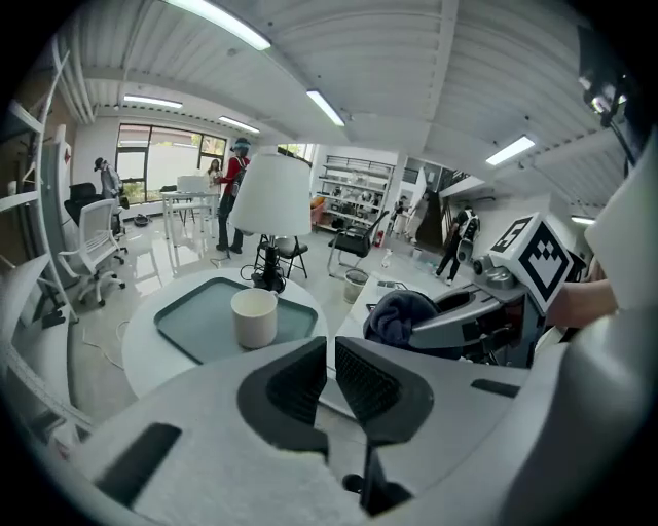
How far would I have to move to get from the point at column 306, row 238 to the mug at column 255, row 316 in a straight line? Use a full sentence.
distance from the point at column 306, row 238 to the mug at column 255, row 316 is roughly 3.09 meters

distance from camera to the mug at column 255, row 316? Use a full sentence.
Along the camera's viewing axis, the mug at column 255, row 316 is 0.23 meters out.

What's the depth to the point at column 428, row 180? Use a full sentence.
In camera coordinates, the point at column 428, row 180 has a depth of 3.65 meters.

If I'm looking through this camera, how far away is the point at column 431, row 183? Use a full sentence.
From the lens, the point at column 431, row 183 is about 3.65 meters away.

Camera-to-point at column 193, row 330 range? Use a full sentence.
Seen from the camera, the point at column 193, row 330 lies at a depth of 0.25 meters.

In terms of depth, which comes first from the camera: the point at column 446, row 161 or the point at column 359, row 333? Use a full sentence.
Of the point at column 446, row 161 and the point at column 359, row 333, the one in front from the camera's view is the point at column 359, row 333.

